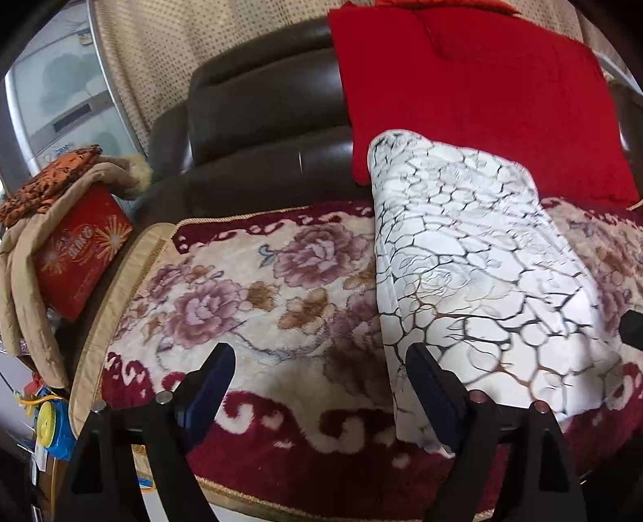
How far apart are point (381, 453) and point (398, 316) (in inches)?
4.64

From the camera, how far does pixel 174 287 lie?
1.344 feet

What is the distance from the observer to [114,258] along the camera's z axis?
0.47 metres

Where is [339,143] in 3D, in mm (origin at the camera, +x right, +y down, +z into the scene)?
(37, -242, 473)

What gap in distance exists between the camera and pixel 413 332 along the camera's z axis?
152 mm

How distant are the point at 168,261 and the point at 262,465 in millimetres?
485

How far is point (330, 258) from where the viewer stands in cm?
34.4

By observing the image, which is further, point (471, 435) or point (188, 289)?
point (188, 289)

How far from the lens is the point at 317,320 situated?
27.5 cm

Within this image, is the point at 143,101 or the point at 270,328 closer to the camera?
the point at 270,328

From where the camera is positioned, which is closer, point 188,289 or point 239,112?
point 188,289

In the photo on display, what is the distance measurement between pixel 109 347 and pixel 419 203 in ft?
1.92

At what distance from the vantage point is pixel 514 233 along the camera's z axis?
180 millimetres

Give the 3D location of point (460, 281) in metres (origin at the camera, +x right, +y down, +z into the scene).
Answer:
(0.097, 0.013, 0.155)

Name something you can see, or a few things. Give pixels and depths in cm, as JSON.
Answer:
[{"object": "floral plush sofa cover", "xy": [254, 292], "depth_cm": 34.0}, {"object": "white garment", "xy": [475, 259], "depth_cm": 16.9}]

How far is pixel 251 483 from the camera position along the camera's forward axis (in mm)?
163

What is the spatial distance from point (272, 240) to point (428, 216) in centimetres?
27.7

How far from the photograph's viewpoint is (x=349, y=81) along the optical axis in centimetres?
44.0
